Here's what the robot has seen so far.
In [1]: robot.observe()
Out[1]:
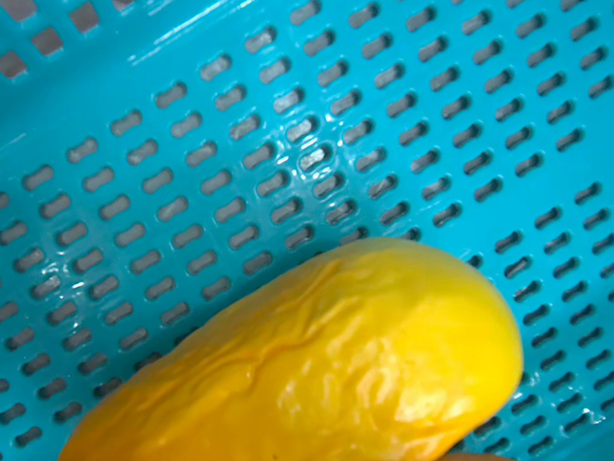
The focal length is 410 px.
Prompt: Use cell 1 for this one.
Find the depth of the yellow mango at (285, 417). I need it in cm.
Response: 8.5 cm

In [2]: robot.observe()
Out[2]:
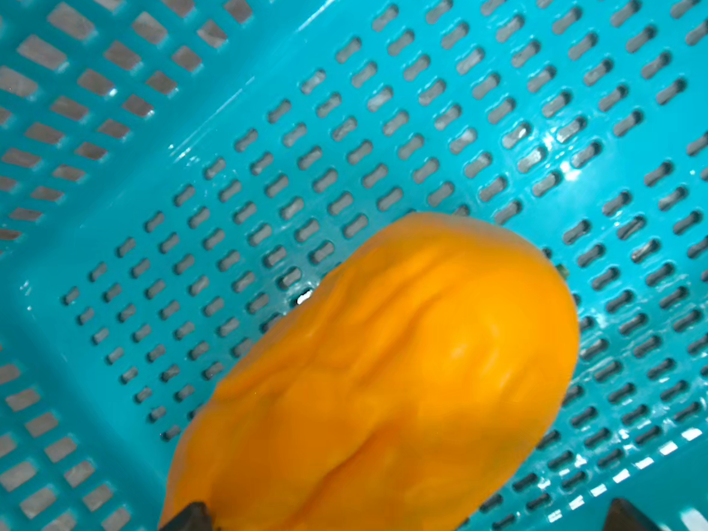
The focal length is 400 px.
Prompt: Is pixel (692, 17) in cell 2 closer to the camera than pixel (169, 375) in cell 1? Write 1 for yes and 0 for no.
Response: 0

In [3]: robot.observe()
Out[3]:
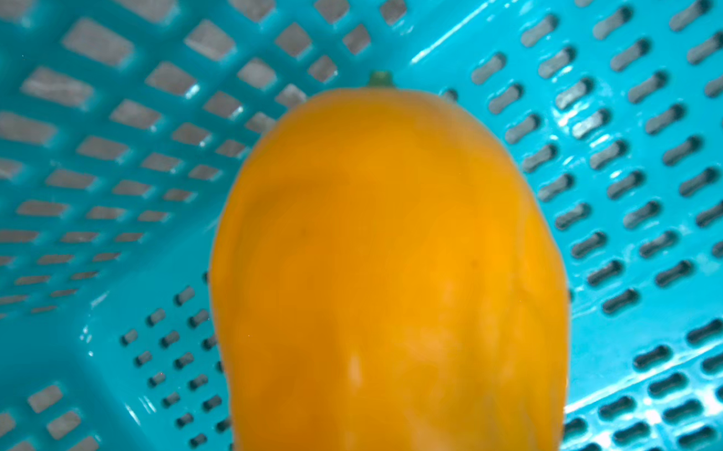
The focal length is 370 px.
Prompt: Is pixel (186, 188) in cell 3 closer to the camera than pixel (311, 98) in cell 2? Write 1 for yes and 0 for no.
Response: 1

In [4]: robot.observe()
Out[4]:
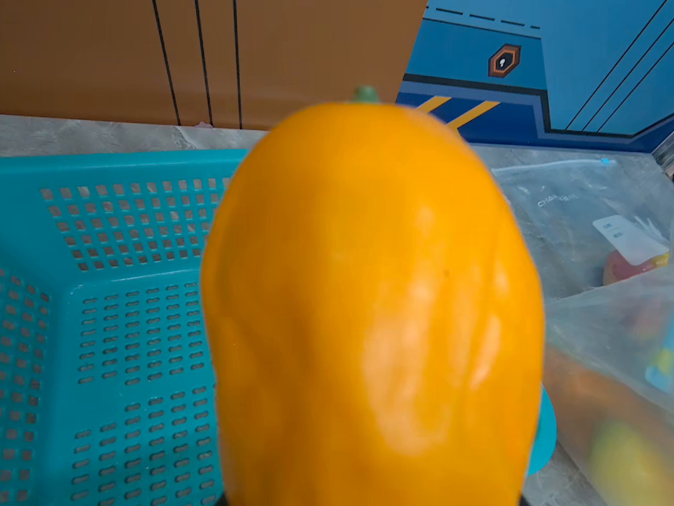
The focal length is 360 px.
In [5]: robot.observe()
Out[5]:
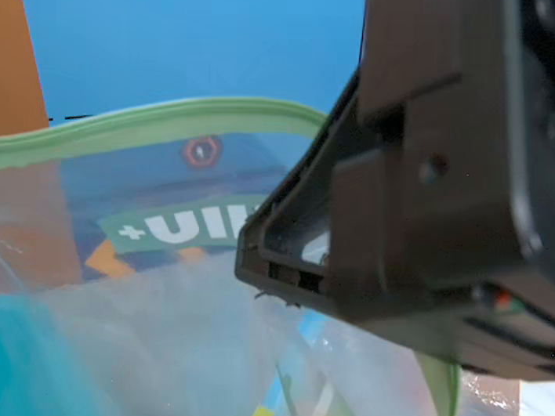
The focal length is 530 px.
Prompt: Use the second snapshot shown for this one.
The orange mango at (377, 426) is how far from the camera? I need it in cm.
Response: 8.6 cm

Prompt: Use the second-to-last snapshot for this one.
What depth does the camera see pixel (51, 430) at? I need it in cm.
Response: 27.0 cm

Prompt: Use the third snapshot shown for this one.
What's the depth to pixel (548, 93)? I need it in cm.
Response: 9.7 cm

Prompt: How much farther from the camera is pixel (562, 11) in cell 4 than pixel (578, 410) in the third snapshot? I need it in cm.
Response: 31.5 cm

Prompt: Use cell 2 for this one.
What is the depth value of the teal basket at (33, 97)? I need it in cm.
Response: 12.2 cm

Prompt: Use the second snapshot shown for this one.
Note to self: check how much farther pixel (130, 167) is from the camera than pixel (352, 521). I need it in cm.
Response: 6.7 cm

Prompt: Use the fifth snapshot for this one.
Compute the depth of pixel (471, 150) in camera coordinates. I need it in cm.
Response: 5.1 cm

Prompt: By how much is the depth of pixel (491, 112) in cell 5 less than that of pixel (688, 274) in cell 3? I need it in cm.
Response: 4.3 cm

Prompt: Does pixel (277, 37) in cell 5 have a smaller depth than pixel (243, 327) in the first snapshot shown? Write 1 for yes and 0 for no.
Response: 0

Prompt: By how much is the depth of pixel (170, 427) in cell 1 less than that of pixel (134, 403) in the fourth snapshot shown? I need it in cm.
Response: 20.8 cm

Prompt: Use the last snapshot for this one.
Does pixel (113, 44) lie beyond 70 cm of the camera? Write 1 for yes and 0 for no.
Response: 0

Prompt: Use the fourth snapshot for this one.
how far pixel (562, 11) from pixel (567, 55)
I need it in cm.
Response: 6.9 cm

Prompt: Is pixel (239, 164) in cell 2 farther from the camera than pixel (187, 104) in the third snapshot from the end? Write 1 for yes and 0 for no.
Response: 1

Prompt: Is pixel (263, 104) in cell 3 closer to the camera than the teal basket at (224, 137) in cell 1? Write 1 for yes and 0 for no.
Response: 1

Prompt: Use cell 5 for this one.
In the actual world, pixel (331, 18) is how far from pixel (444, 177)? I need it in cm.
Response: 56.7 cm

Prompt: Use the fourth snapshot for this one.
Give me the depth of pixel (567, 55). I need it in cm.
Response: 47.1 cm

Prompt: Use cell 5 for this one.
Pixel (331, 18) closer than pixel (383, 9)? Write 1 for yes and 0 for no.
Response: 0

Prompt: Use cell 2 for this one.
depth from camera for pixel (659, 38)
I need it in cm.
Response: 11.8 cm

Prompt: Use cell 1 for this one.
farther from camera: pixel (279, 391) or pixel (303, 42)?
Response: pixel (303, 42)

